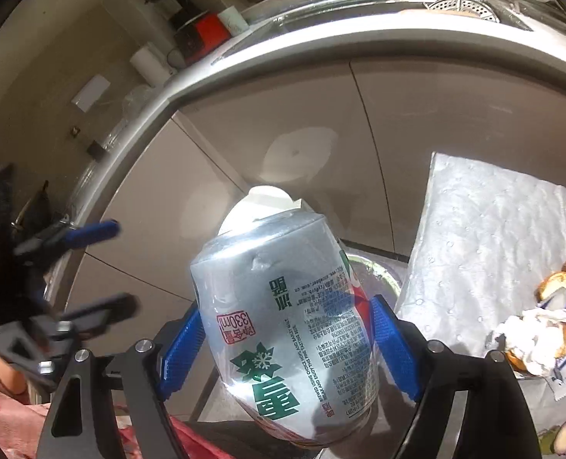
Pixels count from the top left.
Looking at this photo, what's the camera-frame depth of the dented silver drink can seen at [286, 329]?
The dented silver drink can seen at [286, 329] sits about 3.3 inches away.
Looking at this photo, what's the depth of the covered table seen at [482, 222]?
The covered table seen at [482, 222] sits about 7.4 inches away.
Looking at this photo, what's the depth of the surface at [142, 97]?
The surface at [142, 97] sits about 28.8 inches away.
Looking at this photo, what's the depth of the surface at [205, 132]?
The surface at [205, 132] sits about 25.9 inches away.
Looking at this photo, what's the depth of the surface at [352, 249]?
The surface at [352, 249] sits about 39.3 inches away.
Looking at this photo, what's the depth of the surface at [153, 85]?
The surface at [153, 85] sits about 33.8 inches away.
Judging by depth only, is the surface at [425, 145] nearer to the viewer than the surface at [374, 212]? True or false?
true
